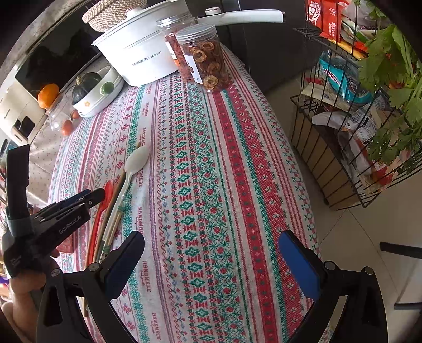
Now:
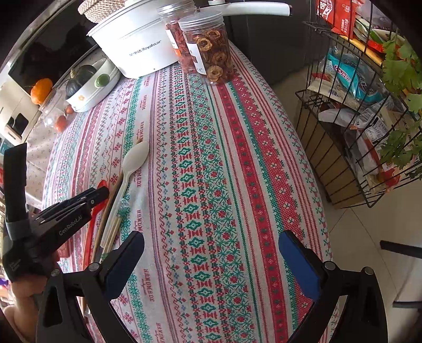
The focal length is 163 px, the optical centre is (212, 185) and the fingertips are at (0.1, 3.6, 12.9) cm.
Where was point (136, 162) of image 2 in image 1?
[137, 164]
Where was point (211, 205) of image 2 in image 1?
[204, 202]
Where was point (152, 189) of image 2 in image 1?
[152, 188]
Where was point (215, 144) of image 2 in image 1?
[209, 147]
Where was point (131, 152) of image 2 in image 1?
[133, 155]
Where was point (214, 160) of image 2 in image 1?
[208, 162]
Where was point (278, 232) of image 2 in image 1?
[264, 226]
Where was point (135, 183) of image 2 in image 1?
[137, 183]
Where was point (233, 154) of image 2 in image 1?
[225, 157]
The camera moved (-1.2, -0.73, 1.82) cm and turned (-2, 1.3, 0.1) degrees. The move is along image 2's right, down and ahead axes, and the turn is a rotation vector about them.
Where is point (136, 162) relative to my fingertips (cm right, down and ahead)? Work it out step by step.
Same point in image 1: (137, 164)
Lens distortion: small
With the camera's turn undone = (137, 164) rotated by (2, -1.3, -0.1) degrees = (132, 158)
Disparity in x = 132 - 136 = -4 px, too small to triangulate
Estimated depth ≈ 19.7 cm
Right of the camera ≈ -10.0 cm
Down from the camera ≈ -3.1 cm
Offset = (right, down, depth) - fingertips = (-10.0, -3.1, 19.7) - (0.1, 3.6, 12.9) = (-10.1, -6.7, 6.8) cm
Would closing now pinch that exact spot? no
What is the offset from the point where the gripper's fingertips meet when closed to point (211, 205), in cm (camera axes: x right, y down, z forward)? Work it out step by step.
Same point in image 1: (204, 202)
Lens distortion: small
With the camera's turn undone = (204, 202) rotated by (2, -1.3, -0.1) degrees = (200, 196)
Disparity in x = 200 - 211 = -11 px
Pixels from centre = 200 - 212 = -12 px
Depth = (focal length · move right - pixels from centre · move ahead) / disparity = (163 · (-1.2) - (-12) · 1.82) / (-11) = (-195.6 - (-21.84)) / (-11) = -173.76 / (-11) = 15.8 cm
Right of the camera = (x - centre x) · depth / focal length = (211 - 212) · 15.8 / 163 = -0.1 cm
Down from the camera = (y - centre y) · depth / focal length = (205 - 185) · 15.8 / 163 = 1.9 cm
Offset = (right, down, depth) - fingertips = (-0.1, 1.9, 15.8) - (0.1, 3.6, 12.9) = (-0.2, -1.7, 2.9) cm
Would closing now pinch that exact spot? no
